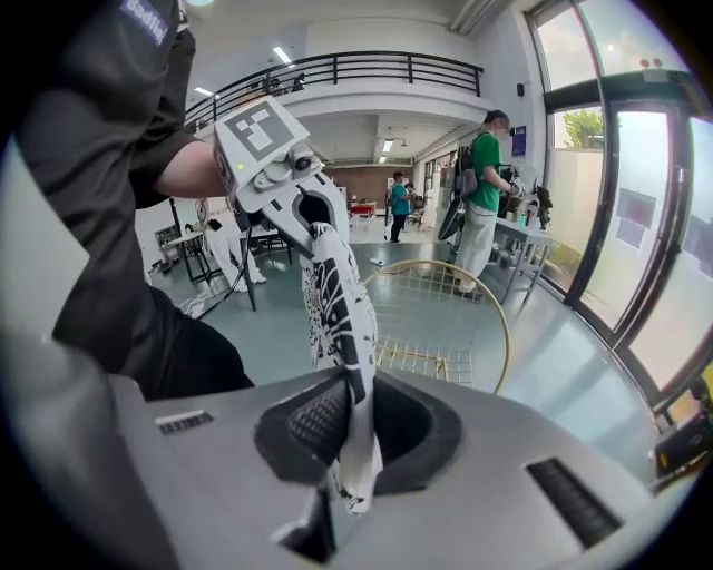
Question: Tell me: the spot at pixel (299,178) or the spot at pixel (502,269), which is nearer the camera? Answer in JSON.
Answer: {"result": "spot at pixel (299,178)"}

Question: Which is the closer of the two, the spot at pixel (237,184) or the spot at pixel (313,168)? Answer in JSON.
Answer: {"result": "spot at pixel (237,184)"}

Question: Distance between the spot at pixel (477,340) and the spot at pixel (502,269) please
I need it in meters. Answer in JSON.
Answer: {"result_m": 1.268}

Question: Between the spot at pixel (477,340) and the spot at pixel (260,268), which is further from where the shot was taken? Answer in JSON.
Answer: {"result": "spot at pixel (260,268)"}

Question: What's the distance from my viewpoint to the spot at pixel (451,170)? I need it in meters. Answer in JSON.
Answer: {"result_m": 2.529}

